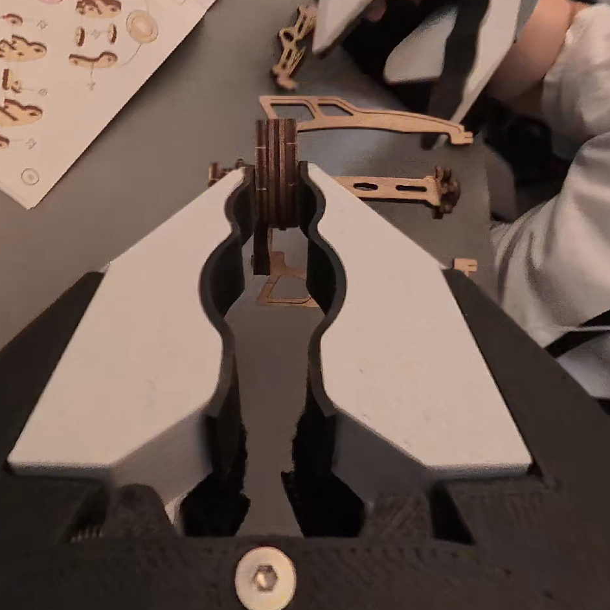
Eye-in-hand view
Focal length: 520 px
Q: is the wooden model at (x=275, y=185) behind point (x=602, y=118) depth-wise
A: no
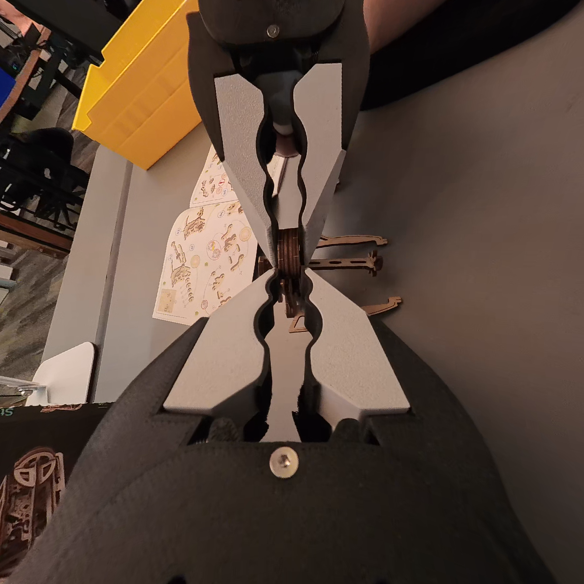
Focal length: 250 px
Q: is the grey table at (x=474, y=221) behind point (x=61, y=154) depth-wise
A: no
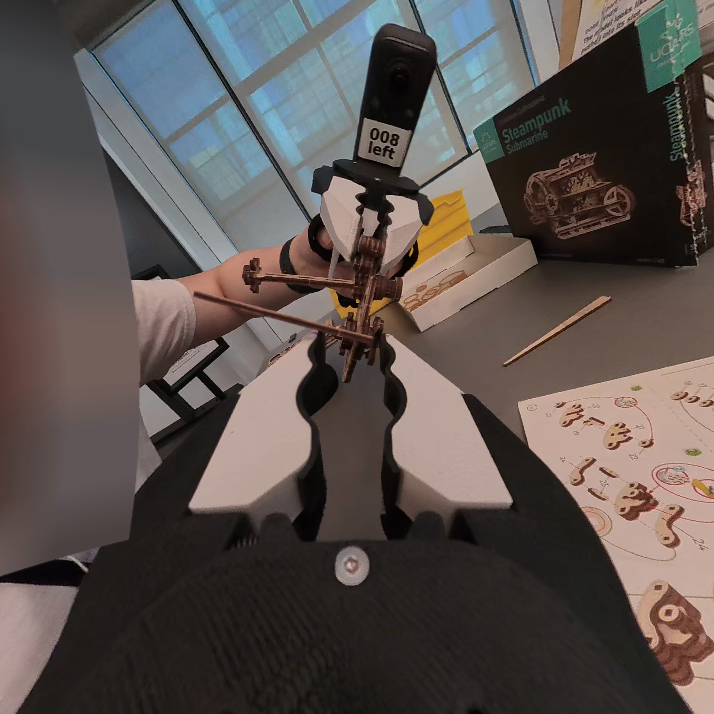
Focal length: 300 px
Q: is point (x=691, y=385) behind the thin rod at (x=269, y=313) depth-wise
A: yes
